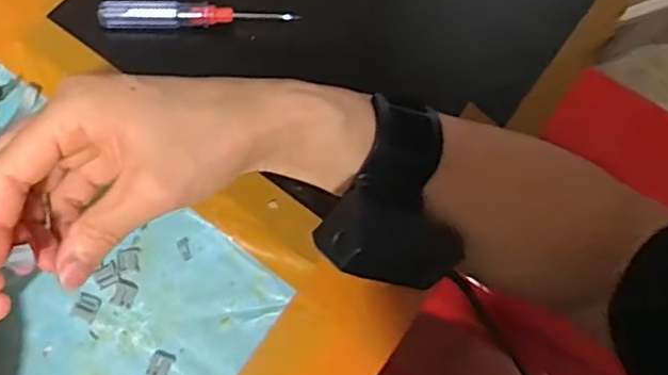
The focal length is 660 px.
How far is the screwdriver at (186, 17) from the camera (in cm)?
40.9
